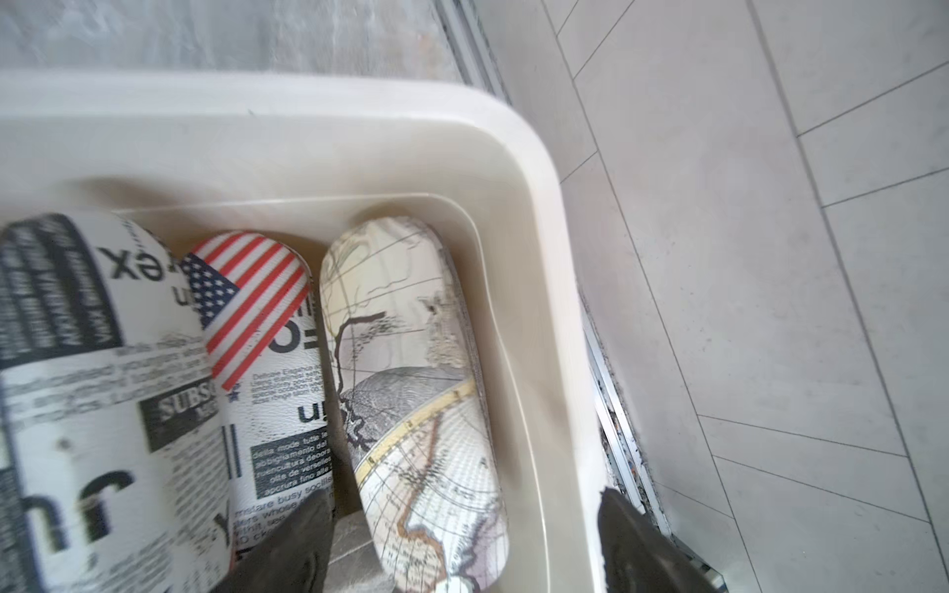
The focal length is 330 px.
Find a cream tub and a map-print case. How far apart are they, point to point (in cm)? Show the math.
Cream tub: at (513, 134), depth ≈ 12.4 cm
Map-print case: at (410, 359), depth ≈ 14.4 cm
Gap across the image ≈ 9.1 cm
Depth gap = 14.4 - 12.4 = 2.0 cm
Total distance = sqrt(gap across the image^2 + depth gap^2) = sqrt(9.1^2 + 2.0^2) = 9.3 cm
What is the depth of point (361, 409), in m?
0.149
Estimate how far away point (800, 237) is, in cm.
18.7
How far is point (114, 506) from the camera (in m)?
0.095
